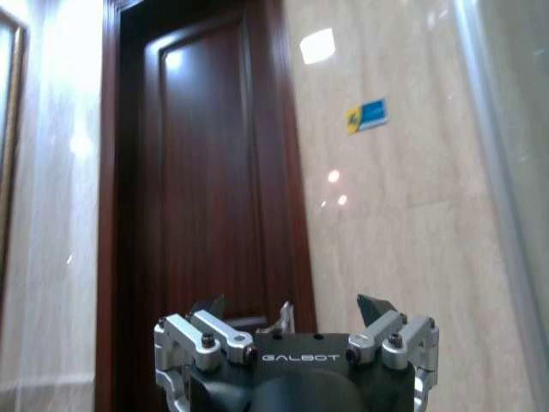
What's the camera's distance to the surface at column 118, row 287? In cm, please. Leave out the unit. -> 107.2
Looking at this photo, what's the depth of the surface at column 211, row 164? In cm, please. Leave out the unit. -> 113.7
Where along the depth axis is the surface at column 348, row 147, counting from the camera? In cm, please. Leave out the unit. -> 89.7
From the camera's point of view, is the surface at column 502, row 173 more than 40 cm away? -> yes
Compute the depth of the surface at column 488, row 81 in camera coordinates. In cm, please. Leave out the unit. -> 78.5
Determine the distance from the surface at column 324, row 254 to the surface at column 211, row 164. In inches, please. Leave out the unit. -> 21.8
